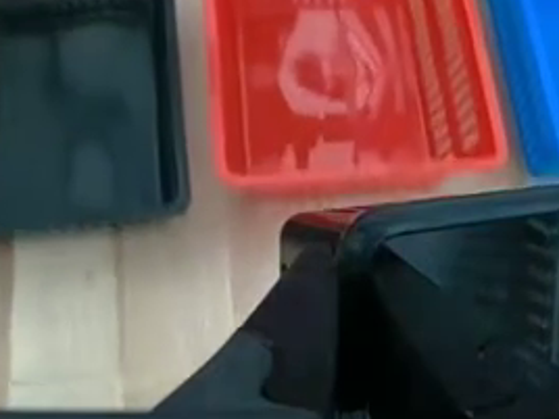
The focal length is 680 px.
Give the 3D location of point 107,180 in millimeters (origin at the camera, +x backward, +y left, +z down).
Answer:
(-299, 76, -13)

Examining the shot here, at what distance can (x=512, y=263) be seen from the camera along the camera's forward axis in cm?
14.4

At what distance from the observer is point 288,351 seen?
0.070m

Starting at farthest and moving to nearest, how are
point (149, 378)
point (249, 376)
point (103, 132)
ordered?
1. point (103, 132)
2. point (149, 378)
3. point (249, 376)

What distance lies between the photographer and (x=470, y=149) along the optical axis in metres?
0.279

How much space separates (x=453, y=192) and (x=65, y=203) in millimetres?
174

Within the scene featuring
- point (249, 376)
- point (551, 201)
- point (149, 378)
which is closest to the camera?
point (249, 376)

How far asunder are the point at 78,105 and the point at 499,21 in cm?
20.5

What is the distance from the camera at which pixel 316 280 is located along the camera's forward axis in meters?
0.090

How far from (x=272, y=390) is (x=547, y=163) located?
0.253 meters

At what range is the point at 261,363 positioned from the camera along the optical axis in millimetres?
67

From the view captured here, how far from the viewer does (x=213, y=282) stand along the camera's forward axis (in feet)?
0.964

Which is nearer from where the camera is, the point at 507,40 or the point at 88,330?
the point at 88,330

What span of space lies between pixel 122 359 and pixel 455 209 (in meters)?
0.212

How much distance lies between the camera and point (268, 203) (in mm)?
305

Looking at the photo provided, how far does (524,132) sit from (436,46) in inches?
2.23

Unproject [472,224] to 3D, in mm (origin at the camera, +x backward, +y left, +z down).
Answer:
(-103, -29, 2)

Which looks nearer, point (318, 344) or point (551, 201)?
point (318, 344)

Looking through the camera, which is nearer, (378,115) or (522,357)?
(522,357)

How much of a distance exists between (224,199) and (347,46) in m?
0.095

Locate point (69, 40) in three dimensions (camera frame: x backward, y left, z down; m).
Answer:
(-0.319, 0.101, -0.081)

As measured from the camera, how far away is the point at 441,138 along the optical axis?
12.06 inches

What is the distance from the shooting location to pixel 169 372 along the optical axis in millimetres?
283
